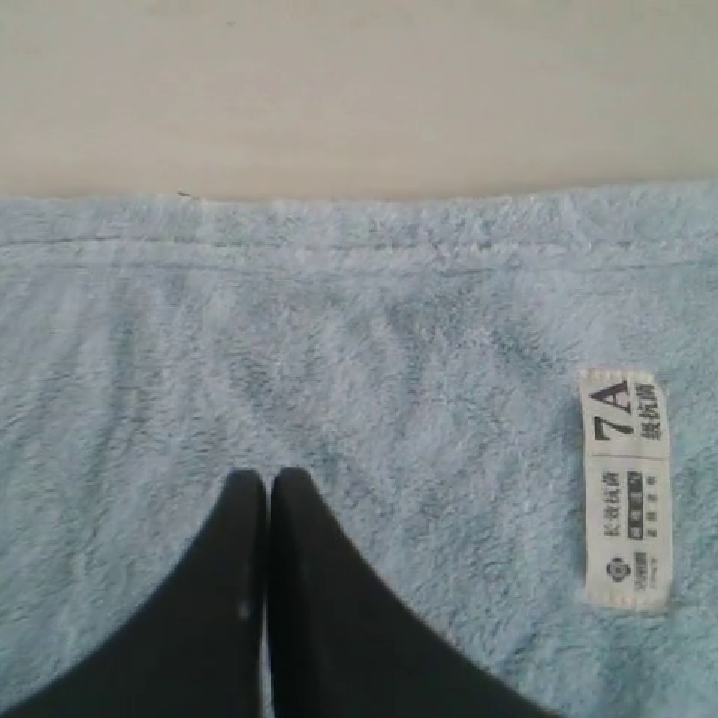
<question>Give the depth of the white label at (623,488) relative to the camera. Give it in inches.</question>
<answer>About 7.4 in from the camera.</answer>
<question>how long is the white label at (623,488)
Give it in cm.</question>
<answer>Maybe 5.9 cm.</answer>
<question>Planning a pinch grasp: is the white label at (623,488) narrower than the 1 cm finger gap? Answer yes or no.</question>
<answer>No</answer>
